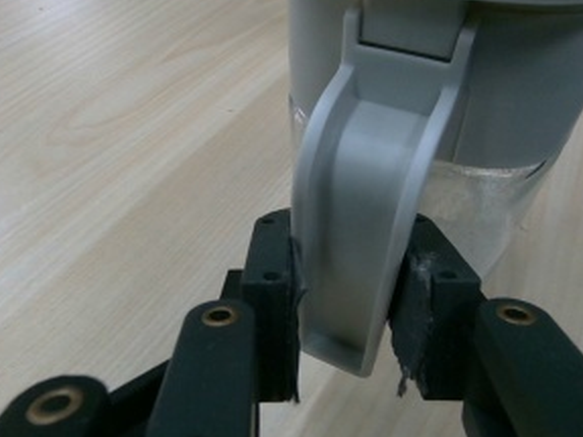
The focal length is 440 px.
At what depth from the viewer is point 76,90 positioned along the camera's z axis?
0.244 meters

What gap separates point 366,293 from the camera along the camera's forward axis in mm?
81

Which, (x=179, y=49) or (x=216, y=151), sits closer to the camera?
(x=216, y=151)

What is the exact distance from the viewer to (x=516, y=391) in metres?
0.055

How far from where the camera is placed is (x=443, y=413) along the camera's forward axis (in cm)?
13.3

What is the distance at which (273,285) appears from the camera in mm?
72

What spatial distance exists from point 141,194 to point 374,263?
0.143m

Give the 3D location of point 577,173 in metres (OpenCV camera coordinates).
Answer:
(0.127, -0.020, 0.191)

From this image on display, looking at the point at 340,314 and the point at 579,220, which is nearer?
the point at 340,314

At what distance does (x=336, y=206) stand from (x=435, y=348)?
3.0 cm

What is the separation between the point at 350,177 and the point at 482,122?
0.085 feet

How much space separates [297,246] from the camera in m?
0.081

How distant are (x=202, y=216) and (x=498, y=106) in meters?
0.135

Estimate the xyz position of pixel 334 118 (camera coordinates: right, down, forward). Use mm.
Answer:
(7, -16, 68)

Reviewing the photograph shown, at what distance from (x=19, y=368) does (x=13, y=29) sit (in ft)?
0.800

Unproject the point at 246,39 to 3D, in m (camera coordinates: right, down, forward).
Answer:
(-0.027, -0.110, 0.268)

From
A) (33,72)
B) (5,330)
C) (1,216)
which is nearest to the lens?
(5,330)

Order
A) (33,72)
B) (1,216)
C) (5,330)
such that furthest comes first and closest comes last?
(33,72) > (1,216) > (5,330)

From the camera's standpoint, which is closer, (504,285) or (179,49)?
(504,285)

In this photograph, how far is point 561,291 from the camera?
15.6 centimetres

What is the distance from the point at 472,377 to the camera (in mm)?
72

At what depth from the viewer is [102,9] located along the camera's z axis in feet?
0.988

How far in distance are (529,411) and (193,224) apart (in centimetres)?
14.9
